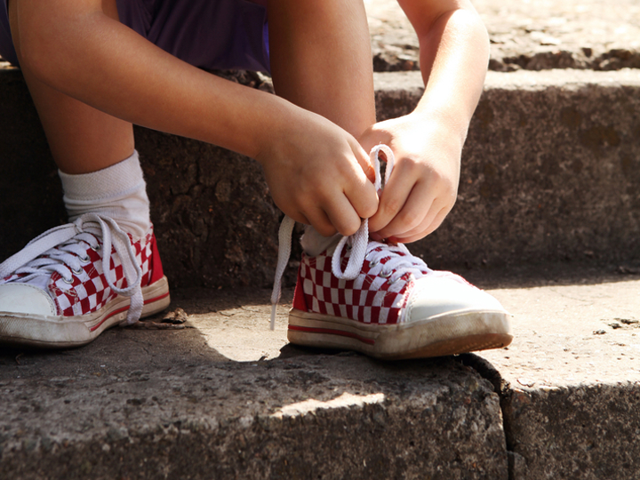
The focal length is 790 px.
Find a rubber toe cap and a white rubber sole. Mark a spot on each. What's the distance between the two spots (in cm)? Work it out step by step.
Rubber toe cap: pixel (446, 299), depth ~ 58.5 cm
White rubber sole: pixel (404, 334), depth ~ 59.0 cm
Offset in the image plane ~ 4.0 cm
Depth offset = 59.0 - 58.5 = 0.5 cm
Distance = sqrt(offset in the image plane**2 + depth offset**2) = sqrt(4.0**2 + 0.5**2) = 4.0 cm
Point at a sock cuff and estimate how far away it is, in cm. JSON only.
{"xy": [105, 180], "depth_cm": 74.4}
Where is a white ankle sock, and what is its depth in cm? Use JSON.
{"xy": [110, 195], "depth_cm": 74.7}
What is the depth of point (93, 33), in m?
0.576
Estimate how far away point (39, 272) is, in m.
0.674
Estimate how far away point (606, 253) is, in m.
0.983
